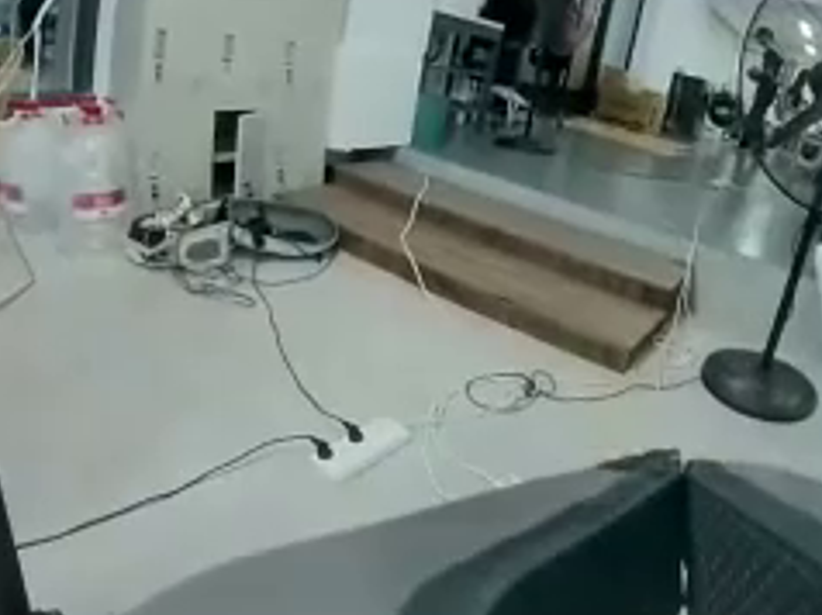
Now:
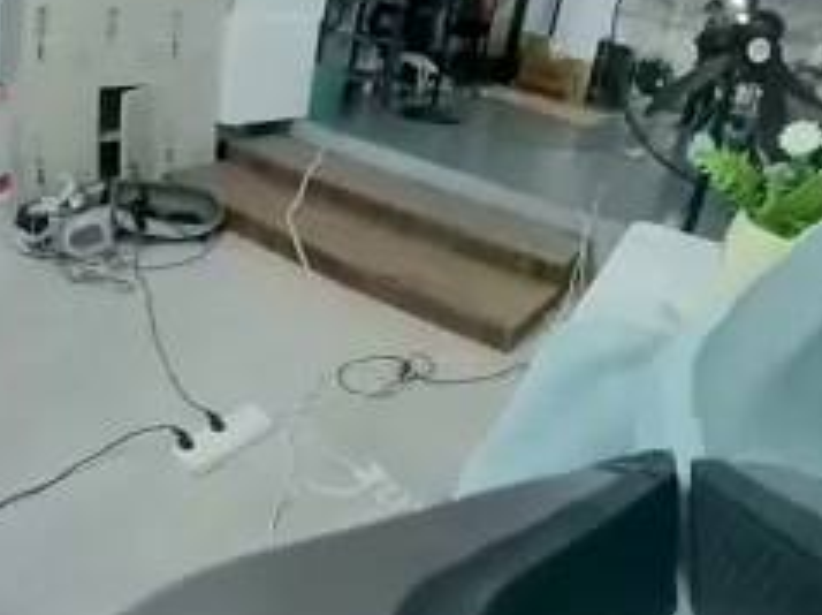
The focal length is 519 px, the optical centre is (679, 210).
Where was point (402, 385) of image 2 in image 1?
[528, 401]
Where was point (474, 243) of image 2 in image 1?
[584, 268]
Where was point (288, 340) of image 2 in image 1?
[412, 356]
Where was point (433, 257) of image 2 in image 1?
[544, 280]
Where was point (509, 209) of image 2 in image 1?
[611, 235]
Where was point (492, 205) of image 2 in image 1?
[594, 232]
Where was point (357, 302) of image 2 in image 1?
[474, 322]
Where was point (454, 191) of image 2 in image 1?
[557, 218]
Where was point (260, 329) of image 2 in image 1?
[384, 346]
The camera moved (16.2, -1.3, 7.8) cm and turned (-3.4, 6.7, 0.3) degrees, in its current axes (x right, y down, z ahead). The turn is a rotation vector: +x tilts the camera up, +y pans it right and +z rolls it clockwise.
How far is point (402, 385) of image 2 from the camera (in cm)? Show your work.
Same point in image 1: (528, 401)
Lens distortion: too large to triangulate
Depth by eye ≈ 124.8 cm
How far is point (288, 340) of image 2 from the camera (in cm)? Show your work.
Same point in image 1: (412, 356)
Lens distortion: too large to triangulate
Depth by eye ≈ 123.8 cm
